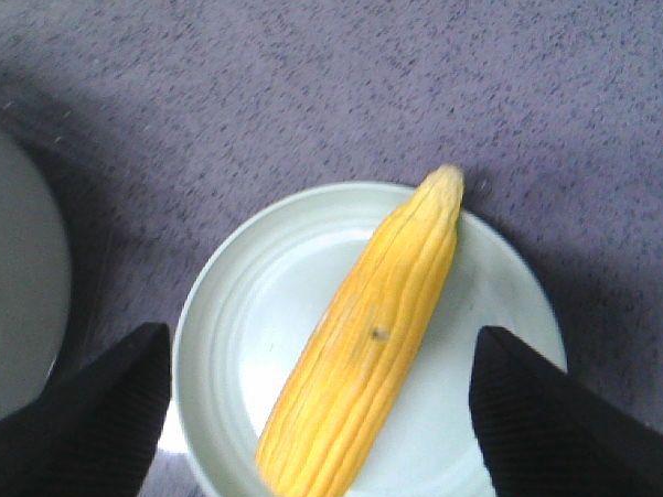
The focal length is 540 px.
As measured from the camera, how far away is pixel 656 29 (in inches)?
12.41

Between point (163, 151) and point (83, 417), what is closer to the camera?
point (83, 417)

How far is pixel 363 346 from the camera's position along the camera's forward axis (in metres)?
0.250

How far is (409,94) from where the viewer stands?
1.072ft

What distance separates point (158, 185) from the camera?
339 mm

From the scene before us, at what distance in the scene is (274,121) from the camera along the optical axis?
33.5 centimetres

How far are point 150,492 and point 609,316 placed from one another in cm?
26.5

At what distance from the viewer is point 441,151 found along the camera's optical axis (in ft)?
1.041

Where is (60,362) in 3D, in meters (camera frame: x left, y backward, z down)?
(0.159, -0.327, 0.067)

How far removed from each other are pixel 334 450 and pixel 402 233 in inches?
4.03

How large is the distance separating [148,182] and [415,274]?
18.3 cm

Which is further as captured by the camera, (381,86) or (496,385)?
(381,86)

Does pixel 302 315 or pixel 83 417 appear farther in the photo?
pixel 302 315

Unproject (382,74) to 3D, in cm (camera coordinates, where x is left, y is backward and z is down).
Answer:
(-3.1, -33.1, -10.6)

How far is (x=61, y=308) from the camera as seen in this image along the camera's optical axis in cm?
29.1

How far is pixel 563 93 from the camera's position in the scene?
31.6 cm

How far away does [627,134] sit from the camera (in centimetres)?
30.7

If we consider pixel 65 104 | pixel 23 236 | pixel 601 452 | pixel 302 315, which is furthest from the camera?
pixel 65 104

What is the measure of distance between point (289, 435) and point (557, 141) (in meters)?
0.214

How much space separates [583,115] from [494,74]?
0.178 ft

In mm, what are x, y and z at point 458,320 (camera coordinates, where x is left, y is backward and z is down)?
(-66, -291, 38)

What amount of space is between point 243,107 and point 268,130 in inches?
0.91

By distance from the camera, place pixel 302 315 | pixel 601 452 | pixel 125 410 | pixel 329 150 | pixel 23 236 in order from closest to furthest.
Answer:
pixel 601 452
pixel 125 410
pixel 23 236
pixel 302 315
pixel 329 150
